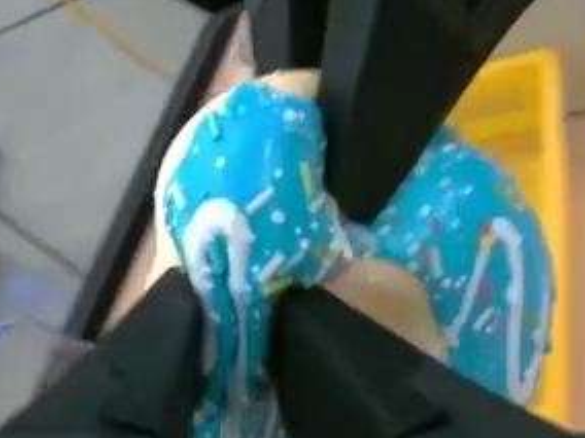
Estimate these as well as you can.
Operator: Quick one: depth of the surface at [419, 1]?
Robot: 11.0 centimetres
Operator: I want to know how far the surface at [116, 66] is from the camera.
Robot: 263.4 centimetres
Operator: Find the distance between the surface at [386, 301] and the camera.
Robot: 11.0 centimetres
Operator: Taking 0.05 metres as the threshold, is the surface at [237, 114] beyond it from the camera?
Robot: yes
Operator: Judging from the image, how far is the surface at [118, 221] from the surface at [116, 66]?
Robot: 234.5 centimetres
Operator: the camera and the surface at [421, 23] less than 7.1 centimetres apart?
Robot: no
